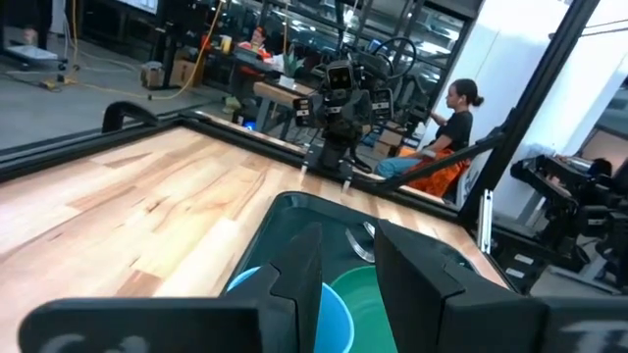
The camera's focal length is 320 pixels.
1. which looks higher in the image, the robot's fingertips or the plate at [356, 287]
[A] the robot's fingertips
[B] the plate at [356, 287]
A
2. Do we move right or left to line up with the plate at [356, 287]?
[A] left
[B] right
B
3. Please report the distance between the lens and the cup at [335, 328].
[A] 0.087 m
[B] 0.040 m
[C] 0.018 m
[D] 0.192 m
D
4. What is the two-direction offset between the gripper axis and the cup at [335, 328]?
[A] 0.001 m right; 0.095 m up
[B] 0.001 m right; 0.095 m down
B
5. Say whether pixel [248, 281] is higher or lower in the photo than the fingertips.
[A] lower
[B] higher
A
